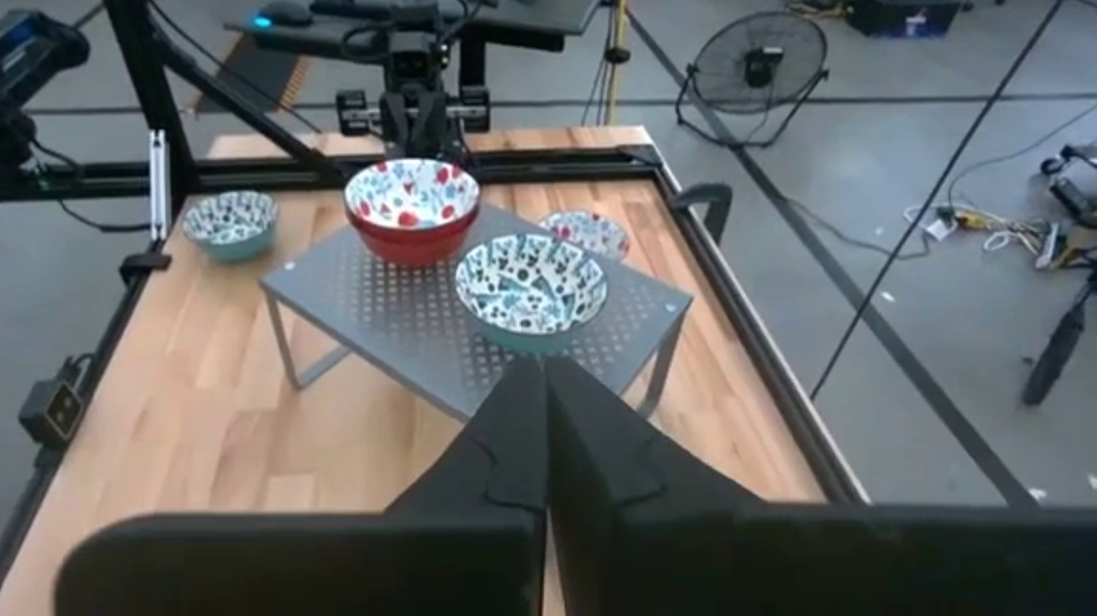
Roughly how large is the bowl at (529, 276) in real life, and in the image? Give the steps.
Actual size ≈ 10.1 cm
Edge pixels: (485, 243), (571, 329)
Size in pixels = sqrt((571 - 485)^2 + (329 - 243)^2) = 122 px
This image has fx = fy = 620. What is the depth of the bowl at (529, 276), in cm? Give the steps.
Distance = focal length * actual size / size in pixels = 620 * 10.1 / 122 = 51.3 cm
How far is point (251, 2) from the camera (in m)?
4.09
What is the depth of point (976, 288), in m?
2.08
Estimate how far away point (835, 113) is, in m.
3.10
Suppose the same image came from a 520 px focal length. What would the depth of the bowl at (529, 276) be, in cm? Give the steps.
Distance = focal length * actual size / size in pixels = 520 * 10.1 / 122 = 43.0 cm
